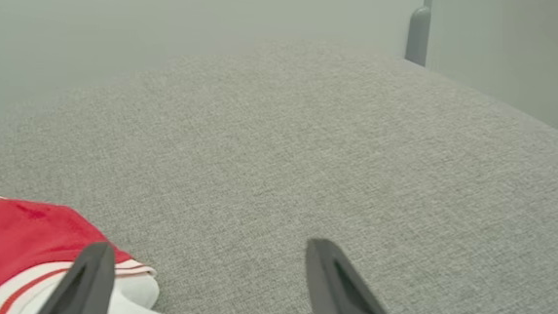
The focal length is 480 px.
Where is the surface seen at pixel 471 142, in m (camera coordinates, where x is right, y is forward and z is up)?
(0.120, 0.334, 0.007)

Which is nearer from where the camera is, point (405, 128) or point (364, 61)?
point (405, 128)

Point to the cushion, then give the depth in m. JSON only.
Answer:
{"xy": [444, 209], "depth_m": 0.275}

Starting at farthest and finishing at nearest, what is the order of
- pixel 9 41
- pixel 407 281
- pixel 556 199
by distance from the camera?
1. pixel 9 41
2. pixel 556 199
3. pixel 407 281

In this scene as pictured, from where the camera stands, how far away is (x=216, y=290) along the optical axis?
0.722ft

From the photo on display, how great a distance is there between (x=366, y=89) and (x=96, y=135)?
21.1 cm

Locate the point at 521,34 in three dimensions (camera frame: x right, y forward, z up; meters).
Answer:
(0.800, 1.821, 0.400)

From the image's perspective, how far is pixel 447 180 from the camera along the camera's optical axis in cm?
29.6

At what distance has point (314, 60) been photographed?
460 millimetres

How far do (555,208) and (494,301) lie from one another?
8.4cm

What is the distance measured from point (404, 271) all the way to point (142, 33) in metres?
0.629

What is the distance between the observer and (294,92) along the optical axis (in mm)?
396

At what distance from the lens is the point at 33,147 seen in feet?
1.073

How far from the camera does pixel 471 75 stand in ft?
5.241

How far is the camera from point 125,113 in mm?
372

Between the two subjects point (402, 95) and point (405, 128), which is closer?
point (405, 128)

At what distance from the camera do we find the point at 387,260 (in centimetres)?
24.1

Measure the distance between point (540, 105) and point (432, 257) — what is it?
137.0 centimetres
